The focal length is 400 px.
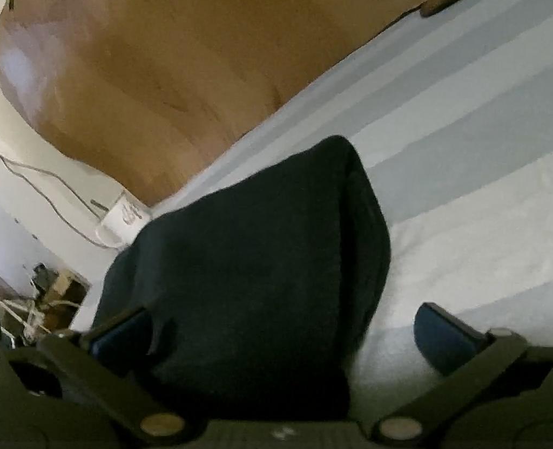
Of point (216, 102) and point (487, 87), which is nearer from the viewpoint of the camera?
point (487, 87)

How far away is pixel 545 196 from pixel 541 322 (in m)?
0.056

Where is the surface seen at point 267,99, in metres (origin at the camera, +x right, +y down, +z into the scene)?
(-0.015, -0.199, 0.621)

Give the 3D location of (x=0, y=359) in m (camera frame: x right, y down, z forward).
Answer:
(-0.058, 0.028, 0.066)

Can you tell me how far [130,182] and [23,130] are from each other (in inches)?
13.31

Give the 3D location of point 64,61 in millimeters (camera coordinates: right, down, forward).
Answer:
(-402, -307, 645)

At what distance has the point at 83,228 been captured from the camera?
3.084 feet

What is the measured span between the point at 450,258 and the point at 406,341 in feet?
0.135

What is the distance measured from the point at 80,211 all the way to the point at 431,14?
88.8 centimetres

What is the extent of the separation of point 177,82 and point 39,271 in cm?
62.7

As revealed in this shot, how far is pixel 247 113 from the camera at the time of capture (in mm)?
647

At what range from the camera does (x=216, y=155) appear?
0.721 m

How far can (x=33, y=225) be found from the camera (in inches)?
34.91

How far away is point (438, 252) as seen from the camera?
0.166 meters

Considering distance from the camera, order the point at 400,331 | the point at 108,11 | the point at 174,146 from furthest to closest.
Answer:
the point at 174,146, the point at 108,11, the point at 400,331

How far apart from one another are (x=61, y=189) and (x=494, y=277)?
1.012 meters

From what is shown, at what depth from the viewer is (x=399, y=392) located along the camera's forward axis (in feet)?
0.400

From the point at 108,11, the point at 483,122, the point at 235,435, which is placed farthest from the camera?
the point at 108,11

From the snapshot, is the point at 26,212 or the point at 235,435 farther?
the point at 26,212

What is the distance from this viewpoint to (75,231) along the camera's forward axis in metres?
0.934

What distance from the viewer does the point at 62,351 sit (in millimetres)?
76

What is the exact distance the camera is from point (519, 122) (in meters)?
0.171
